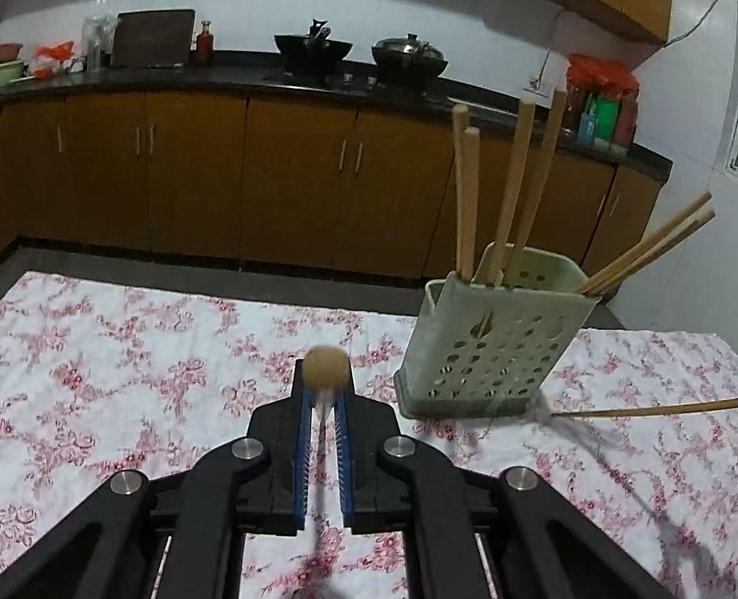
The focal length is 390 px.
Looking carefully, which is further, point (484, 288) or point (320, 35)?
point (320, 35)

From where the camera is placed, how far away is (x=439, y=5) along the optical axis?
147.7 centimetres

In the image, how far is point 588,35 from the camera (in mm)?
1574

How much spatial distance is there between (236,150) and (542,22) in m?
1.699

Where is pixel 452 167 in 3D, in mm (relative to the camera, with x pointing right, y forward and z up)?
(319, 1395, 485)

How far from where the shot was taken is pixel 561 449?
0.324 meters

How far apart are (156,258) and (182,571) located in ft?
5.592

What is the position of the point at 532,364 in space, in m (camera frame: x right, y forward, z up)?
(0.140, 0.313, -0.056)

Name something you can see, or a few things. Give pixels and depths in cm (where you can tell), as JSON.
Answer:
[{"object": "pale green perforated utensil holder", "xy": [491, 343], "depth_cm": 28.5}, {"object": "table", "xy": [82, 381], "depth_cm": 26.8}, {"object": "chopstick", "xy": [322, 366]}]

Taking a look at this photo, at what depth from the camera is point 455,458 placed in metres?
0.300

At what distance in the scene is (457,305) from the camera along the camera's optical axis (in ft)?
0.842

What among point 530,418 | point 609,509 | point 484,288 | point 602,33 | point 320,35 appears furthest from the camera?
point 602,33

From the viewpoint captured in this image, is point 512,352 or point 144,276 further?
point 144,276

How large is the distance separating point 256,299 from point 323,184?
0.497 m

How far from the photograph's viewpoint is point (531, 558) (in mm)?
50

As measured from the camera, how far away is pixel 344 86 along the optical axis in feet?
4.167

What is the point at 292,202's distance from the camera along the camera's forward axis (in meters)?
1.409

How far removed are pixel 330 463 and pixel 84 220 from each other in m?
1.616
